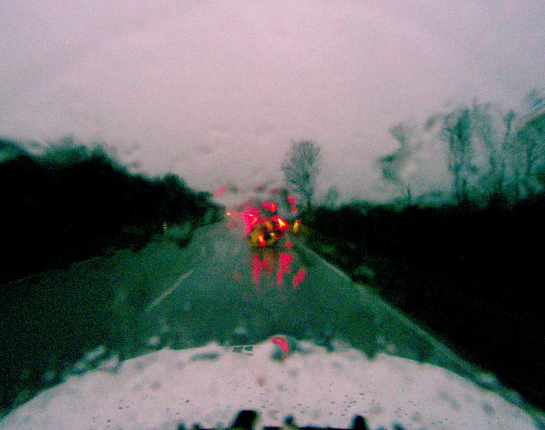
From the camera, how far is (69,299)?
6.28 metres

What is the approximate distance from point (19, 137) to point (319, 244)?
16.2 m

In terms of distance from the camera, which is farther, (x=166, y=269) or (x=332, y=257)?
(x=332, y=257)

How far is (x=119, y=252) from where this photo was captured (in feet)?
47.4

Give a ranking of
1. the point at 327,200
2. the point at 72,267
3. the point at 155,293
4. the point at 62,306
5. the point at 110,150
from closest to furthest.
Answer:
the point at 62,306 < the point at 155,293 < the point at 72,267 < the point at 110,150 < the point at 327,200

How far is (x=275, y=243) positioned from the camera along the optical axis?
53.4ft

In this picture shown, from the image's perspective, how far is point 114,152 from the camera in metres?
24.7

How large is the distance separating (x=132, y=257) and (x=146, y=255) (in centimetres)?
49

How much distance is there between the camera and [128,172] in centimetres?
2761

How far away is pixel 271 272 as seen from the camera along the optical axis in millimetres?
16244

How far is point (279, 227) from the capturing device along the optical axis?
16359 millimetres

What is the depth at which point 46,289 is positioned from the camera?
7.23m

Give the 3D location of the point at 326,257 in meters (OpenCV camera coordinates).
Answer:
(1.80, 1.40, 12.00)

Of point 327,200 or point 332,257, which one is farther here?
point 327,200

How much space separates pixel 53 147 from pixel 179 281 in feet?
69.1

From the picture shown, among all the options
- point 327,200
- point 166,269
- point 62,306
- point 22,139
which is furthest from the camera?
point 327,200

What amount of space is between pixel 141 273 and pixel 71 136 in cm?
1911

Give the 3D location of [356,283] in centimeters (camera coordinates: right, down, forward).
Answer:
(177, 143, 768)

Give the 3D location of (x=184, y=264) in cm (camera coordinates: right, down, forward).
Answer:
(-258, 143, 1043)

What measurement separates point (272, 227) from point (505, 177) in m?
50.5

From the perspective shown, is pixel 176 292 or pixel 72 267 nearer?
pixel 176 292

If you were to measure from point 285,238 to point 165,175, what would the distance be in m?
41.6

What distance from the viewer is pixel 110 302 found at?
236 inches
